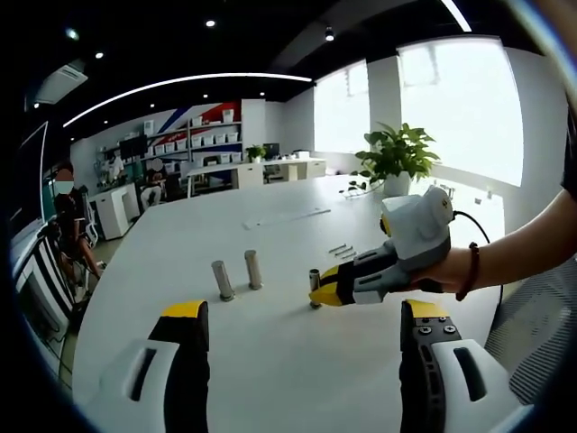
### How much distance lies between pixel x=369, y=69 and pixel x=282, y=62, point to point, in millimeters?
It's about 1869 mm.

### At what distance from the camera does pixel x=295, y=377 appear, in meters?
Roughly 0.15 m from the viewpoint.

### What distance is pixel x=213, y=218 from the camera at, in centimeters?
62 cm.

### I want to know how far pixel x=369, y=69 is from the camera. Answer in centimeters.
It's about 236 cm away.

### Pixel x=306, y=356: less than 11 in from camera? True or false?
true

